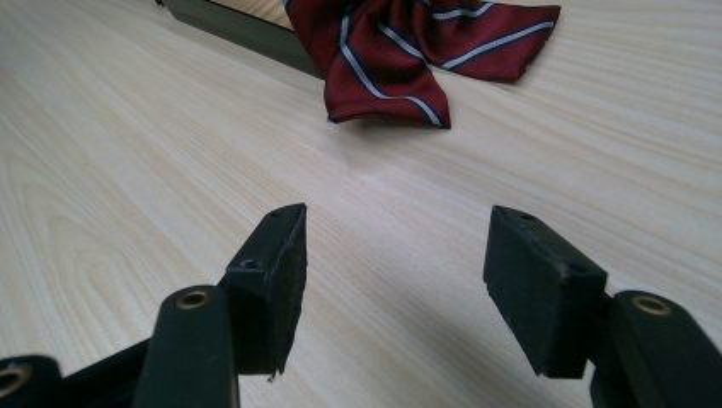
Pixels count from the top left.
[request] How far away from the viewer does point (377, 221) sit?
[reply] 16.7 centimeters
[request] Please tell me the depth of point (103, 118) as seen from the camera.
[reply] 25.0 centimeters
[request] Estimate the camera's range to point (373, 237).
[reply] 16.3 centimeters
